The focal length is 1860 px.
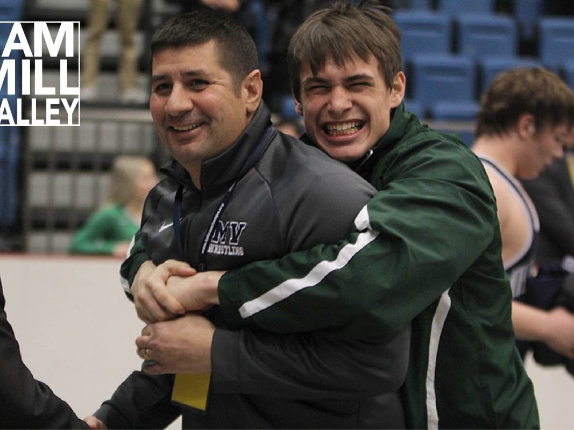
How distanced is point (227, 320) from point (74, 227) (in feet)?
25.1

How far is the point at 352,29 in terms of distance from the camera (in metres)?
3.87

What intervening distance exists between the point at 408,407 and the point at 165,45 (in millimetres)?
865

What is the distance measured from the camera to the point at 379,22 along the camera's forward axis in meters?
4.03

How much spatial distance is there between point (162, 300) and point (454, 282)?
1.99 feet

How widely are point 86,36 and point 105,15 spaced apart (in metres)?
1.04

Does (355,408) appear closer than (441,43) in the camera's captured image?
Yes

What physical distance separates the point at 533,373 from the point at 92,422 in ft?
20.3

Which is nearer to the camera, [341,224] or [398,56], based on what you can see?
[341,224]

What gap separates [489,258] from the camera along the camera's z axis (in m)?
3.75

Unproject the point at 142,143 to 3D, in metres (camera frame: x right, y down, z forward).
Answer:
(-0.87, -0.43, 11.12)

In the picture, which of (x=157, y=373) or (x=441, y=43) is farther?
(x=441, y=43)

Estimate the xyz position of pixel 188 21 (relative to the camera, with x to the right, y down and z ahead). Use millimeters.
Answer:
(-192, -375, 3610)

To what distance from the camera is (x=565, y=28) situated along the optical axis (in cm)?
1536

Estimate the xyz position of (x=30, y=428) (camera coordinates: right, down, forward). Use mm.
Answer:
(-492, 409, 3570)

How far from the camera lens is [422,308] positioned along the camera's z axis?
11.2 ft

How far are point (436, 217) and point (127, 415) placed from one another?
43.3 inches

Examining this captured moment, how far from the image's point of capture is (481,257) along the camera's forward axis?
3729mm

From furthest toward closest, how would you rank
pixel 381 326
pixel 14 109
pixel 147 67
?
pixel 147 67
pixel 14 109
pixel 381 326

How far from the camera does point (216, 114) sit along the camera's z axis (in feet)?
11.7

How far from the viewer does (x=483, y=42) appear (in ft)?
49.8

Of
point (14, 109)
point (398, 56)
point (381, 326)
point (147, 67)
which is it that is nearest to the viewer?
point (381, 326)

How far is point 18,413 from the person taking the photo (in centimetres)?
351
